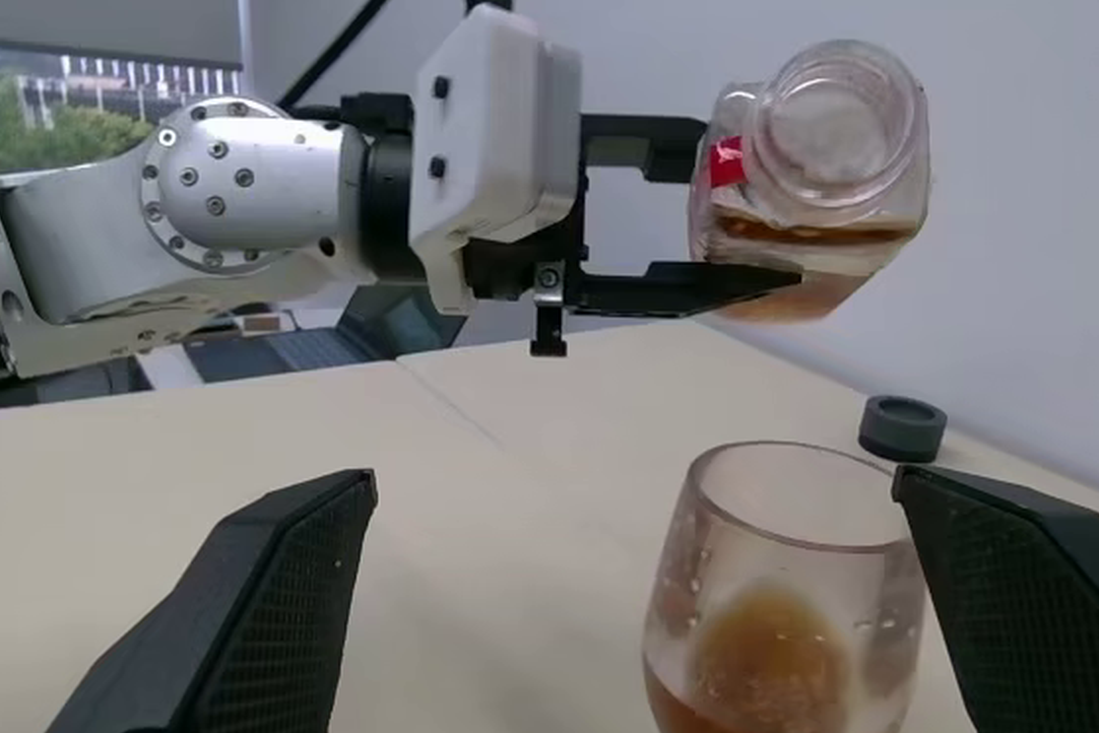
Q: In this image, is the small dark round lid narrower than 3.9 in? (Y/N)
A: Y
Q: Depth estimate for the drink at (x=759, y=724), please.
A: 7.8 in
Q: Quick check: how far is the drink at (x=759, y=724) from the small dark round lid at (x=899, y=430)?
A: 19.0 in
